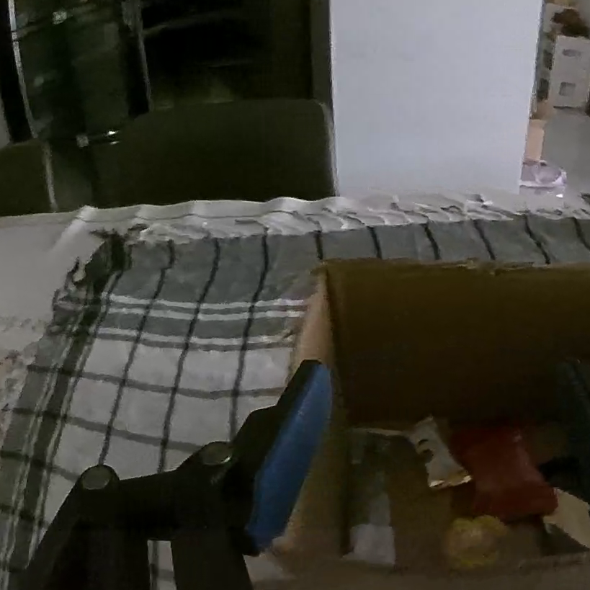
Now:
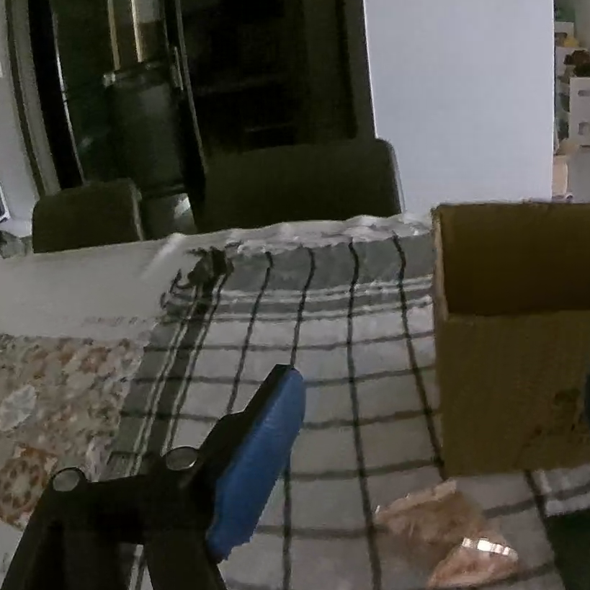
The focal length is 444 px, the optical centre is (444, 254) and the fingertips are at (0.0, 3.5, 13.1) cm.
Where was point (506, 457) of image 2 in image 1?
out of view
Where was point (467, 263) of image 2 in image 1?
[370, 334]
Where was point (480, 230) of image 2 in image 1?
[388, 297]
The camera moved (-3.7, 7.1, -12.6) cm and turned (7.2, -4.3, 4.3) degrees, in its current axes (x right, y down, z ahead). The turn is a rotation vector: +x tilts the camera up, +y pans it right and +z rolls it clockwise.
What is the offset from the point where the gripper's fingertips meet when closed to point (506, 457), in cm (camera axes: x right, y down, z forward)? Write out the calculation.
In image 1: out of view, so can't triangulate
Estimated depth ≈ 28.0 cm
Right of the camera ≈ 4.3 cm
Down from the camera ≈ 13.9 cm
From the fingertips = (right, down, depth) − fingertips = (4.3, 13.9, 28.0) − (0.0, 3.5, 13.1) = (4.3, 10.4, 14.9) cm
Between the fingers? no
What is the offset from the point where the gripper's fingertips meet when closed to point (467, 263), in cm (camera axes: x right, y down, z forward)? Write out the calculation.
In image 1: (370, 334)
Lens distortion: small
With the camera's turn undone = (370, 334) rotated by (-7.2, 4.3, -4.3) degrees = (411, 396)
Shift in y = 396 − 263 = 133 px
Pixels from centre = 396 − 254 = 142 px
Depth = (focal length × move down − pixels from centre × move ahead) / shift = (444 × 7.1 − 142 × (-12.6)) / 133 = (3152.4 − (-1789.2)) / 133 = 4941.6 / 133 = 37.2 cm
Right of the camera = (x − centre x) × depth / focal length = (467 − 444) × 37.2 / 444 = 1.9 cm
Down from the camera = (y − centre y) × depth / focal length = (263 − 254) × 37.2 / 444 = 0.8 cm
From the fingertips = (right, down, depth) − fingertips = (1.9, 0.8, 37.2) − (0.0, 3.5, 13.1) = (1.9, -2.7, 24.1) cm
Between the fingers? no
